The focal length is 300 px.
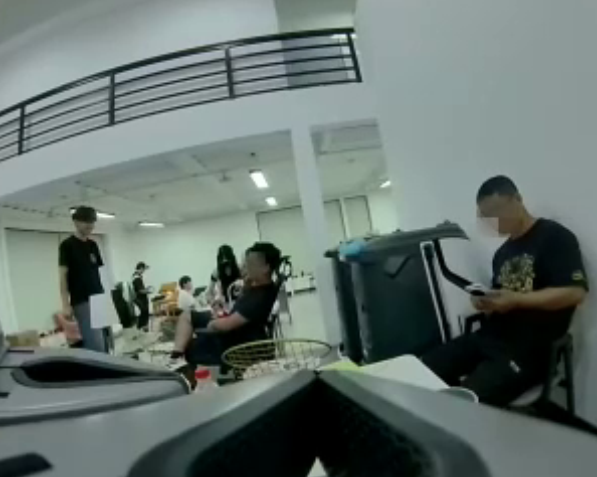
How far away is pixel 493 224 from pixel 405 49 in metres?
1.752

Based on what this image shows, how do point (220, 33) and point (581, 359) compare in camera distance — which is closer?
point (581, 359)

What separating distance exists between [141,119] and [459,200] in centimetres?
332.4

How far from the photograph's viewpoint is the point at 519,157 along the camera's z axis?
1.212 meters

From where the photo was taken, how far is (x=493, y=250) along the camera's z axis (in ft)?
4.680

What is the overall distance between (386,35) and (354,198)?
438.0 cm

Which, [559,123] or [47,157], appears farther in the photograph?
[47,157]

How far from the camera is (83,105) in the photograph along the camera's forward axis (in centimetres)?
328.8

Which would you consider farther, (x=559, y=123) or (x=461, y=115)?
(x=461, y=115)

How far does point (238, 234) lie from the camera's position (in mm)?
5901

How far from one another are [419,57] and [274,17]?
242.8 centimetres

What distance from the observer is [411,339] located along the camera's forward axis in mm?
1465

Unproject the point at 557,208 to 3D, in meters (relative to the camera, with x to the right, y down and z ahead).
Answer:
(1.097, -0.120, 1.036)

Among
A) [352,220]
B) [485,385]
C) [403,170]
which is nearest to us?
[485,385]

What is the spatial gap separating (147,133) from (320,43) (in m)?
2.319

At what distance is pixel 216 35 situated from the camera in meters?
3.367

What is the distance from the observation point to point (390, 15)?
2.169m

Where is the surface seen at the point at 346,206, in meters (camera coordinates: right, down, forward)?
(1.069, -0.713, 6.634)

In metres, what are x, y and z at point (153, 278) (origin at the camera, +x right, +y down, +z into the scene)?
(-2.957, 0.832, 5.913)

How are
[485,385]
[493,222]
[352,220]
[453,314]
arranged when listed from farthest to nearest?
[352,220] > [453,314] > [493,222] > [485,385]

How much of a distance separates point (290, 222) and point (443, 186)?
4132 mm

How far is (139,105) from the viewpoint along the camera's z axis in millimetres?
3246

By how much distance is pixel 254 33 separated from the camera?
3.362 m
